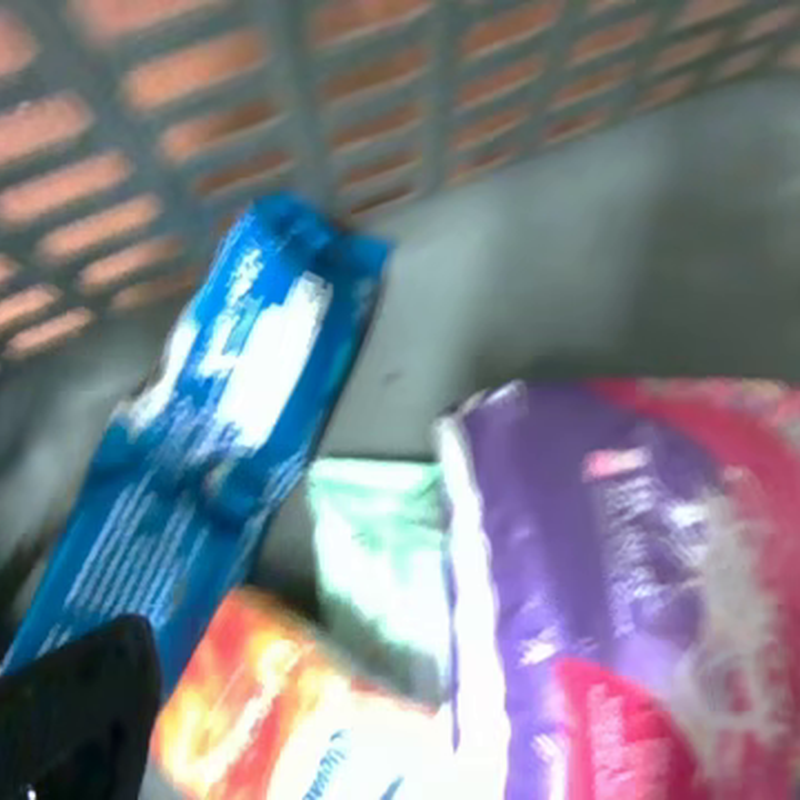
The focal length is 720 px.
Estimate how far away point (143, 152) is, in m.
0.152
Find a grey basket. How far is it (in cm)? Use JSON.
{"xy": [36, 143], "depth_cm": 13.5}
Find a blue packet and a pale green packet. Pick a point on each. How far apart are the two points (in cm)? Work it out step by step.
Blue packet: pixel (210, 441), depth ≈ 22.4 cm
Pale green packet: pixel (376, 498), depth ≈ 23.7 cm
Offset across the image ≈ 5.3 cm
Depth offset = 23.7 − 22.4 = 1.3 cm
Straight-line distance = √(offset across the image² + depth offset²) = √(5.3² + 1.3²) = 5.5 cm
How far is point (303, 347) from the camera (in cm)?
22.0
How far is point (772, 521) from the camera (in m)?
0.210
